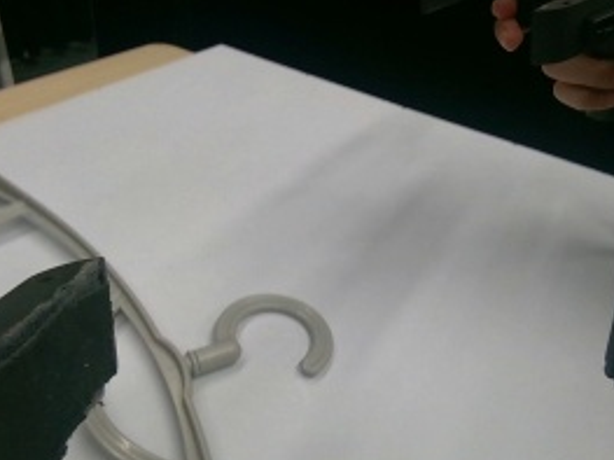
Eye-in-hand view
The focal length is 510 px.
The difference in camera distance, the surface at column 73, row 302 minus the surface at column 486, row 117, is -746 mm.
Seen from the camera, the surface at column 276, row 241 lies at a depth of 354 mm.
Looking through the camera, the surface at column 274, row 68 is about 616 mm away.
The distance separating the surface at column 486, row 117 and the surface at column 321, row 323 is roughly 641 mm.
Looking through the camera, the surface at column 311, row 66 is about 1044 mm away.
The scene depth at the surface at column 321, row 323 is 297 mm.
